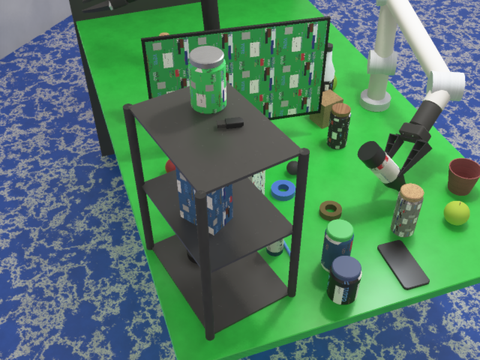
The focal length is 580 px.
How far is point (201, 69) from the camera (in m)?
1.135
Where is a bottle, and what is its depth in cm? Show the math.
Location: (381, 165)
Opposite edges: (374, 174), (390, 159)
Size in the image = √((390 − 374)² + (174 − 159)²) = 22 px
Physical size ≈ 5.8 cm
Distance from the camera = focal length × physical size / size in the image = 580 × 5.8 / 22 = 152.9 cm
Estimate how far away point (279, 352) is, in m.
2.130
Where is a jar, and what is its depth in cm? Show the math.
Location: (337, 241)
Opposite edges: (323, 244), (351, 248)
Size in the image = √((351 − 323)² + (248 − 244)²) = 28 px
Physical size ≈ 6.7 cm
Distance from the camera = focal length × physical size / size in the image = 580 × 6.7 / 28 = 138.8 cm
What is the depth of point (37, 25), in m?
3.863
